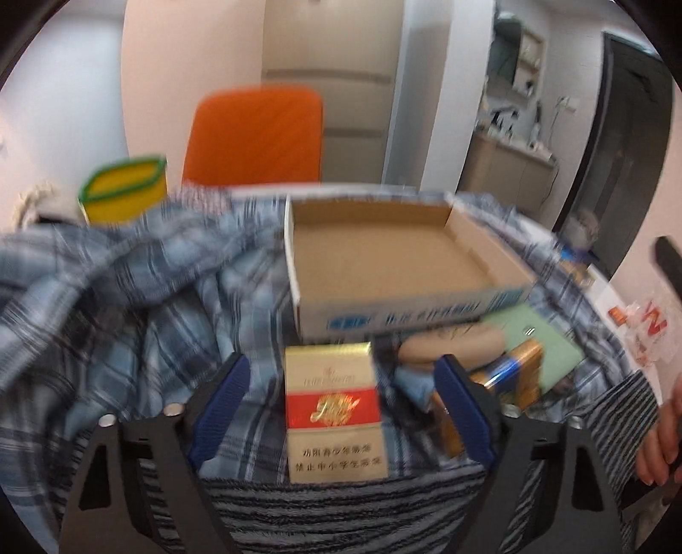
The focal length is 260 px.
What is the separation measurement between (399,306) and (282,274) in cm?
13.3

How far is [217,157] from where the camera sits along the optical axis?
545 mm

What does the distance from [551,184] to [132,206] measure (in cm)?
215.9

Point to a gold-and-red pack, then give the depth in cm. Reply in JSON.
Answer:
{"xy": [335, 409], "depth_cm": 13.9}

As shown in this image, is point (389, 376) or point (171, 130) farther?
point (171, 130)

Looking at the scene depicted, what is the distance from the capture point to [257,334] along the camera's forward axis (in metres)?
0.197

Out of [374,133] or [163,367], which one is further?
[374,133]

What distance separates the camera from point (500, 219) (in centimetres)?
41.5

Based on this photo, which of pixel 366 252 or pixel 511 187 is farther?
pixel 511 187

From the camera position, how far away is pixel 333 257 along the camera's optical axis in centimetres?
28.5

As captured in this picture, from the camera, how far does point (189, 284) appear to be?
0.688 feet

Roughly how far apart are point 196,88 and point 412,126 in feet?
4.048

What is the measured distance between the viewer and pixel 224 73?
0.967 metres

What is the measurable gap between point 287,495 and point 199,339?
140 mm

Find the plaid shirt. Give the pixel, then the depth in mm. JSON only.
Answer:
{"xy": [141, 273], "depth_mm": 167}

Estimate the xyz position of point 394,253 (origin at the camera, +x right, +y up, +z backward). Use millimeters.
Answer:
(65, 36, -304)

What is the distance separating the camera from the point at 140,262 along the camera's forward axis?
6.62 inches

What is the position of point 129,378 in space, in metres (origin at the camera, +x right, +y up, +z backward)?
(-0.152, -0.068, -0.134)

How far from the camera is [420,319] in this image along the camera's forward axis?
8.12 inches
